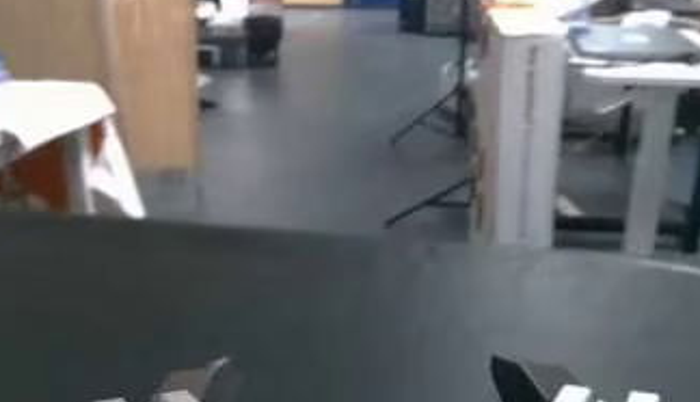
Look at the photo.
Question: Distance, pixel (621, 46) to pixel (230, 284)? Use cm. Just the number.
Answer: 118

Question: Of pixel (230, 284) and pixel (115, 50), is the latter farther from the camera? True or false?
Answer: true

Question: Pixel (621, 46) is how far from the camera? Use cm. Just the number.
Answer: 151

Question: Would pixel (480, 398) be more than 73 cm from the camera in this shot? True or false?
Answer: false

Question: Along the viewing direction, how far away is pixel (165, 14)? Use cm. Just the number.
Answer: 260

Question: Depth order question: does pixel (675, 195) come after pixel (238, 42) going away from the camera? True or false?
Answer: false

